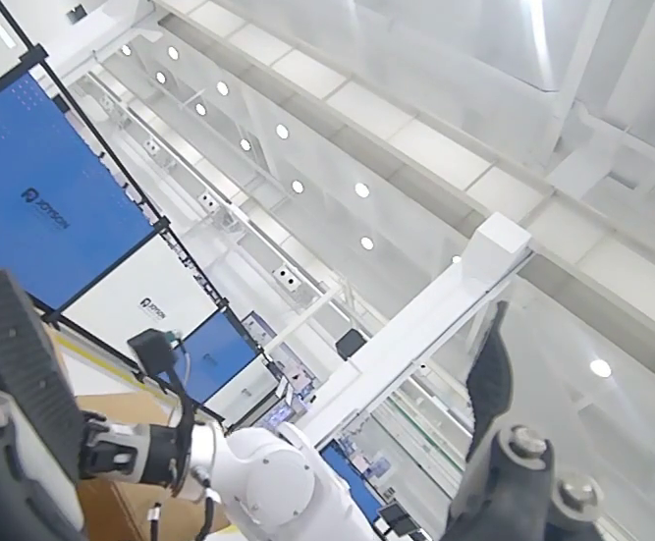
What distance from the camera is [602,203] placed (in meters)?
6.837

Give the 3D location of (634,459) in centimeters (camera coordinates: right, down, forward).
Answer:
(478.9, 297.6, 773.4)

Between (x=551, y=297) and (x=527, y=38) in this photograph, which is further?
(x=551, y=297)

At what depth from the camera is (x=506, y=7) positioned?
19.543 feet

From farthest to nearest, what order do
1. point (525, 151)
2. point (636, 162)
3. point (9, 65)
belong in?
point (525, 151), point (636, 162), point (9, 65)

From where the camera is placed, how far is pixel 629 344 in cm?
706.8

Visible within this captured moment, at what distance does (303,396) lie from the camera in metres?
7.741

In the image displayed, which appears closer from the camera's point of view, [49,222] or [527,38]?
[49,222]

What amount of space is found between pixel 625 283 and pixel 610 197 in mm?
1182

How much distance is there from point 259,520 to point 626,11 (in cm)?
631.1

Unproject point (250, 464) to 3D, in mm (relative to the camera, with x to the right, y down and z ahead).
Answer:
(-72, 187, 438)

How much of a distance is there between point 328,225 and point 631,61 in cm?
531.6

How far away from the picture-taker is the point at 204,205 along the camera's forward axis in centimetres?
823.0

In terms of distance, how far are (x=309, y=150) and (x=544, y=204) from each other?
399.3cm

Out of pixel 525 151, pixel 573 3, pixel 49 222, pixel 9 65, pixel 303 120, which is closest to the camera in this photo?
pixel 9 65

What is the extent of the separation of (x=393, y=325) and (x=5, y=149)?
6.468 metres

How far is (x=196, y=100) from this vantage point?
30.785 feet

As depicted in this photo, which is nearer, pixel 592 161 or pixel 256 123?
pixel 592 161

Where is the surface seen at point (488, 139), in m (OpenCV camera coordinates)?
(2.411, -1.970, 7.499)

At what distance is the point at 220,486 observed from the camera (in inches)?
16.79

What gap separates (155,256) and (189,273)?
47.3 cm

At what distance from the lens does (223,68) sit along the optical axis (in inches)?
356.04

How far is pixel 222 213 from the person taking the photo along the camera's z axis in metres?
8.297
